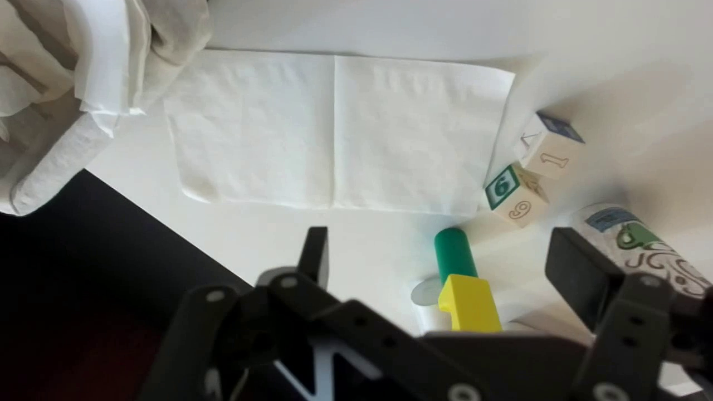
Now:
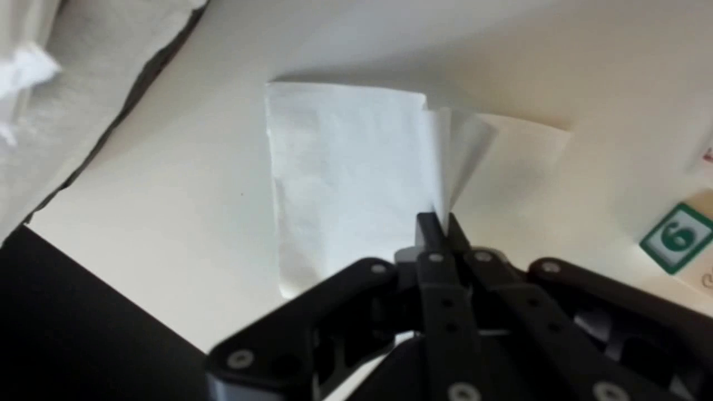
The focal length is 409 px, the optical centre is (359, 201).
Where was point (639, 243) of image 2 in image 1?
[485, 189]
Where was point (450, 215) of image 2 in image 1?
moved
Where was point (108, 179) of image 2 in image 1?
[128, 129]
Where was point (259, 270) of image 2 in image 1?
[236, 195]
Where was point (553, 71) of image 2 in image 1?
[429, 78]
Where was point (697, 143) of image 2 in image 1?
[518, 129]
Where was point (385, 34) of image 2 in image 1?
[320, 47]
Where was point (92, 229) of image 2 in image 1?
[116, 162]
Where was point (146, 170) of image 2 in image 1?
[155, 124]
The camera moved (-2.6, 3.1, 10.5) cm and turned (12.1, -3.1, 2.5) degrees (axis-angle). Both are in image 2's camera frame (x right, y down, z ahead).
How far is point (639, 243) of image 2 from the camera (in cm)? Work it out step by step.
In image 1: (485, 189)
Lens distortion: small
Corrected for the turn = (485, 189) rotated by (-12.1, 3.1, -2.5) degrees = (513, 271)
Disparity in x = 513 − 639 = -126 px
Pixels from centre = 513 − 359 = 154 px
Depth = (focal length × move right − pixels from centre × move ahead) / disparity = (409 × (-2.6) − 154 × 10.5) / (-126) = (-1063.4 − 1617) / (-126) = -2680.4 / (-126) = 21.3 cm
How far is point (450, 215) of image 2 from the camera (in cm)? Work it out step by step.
In image 1: it moved, so can't triangulate
Depth ≈ 16.6 cm
